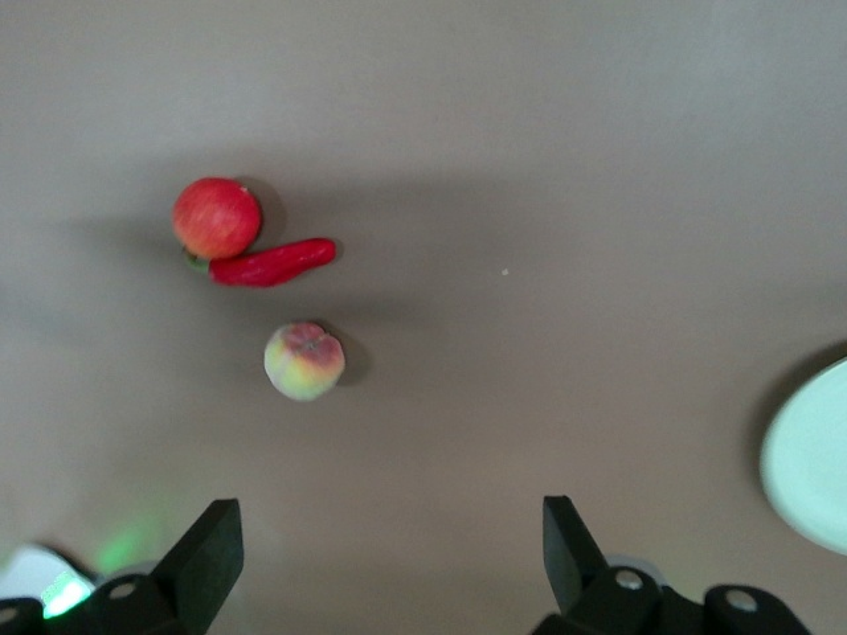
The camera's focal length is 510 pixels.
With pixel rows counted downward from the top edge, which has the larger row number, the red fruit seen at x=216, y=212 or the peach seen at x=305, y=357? the peach
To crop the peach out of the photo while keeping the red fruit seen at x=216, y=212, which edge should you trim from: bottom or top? bottom
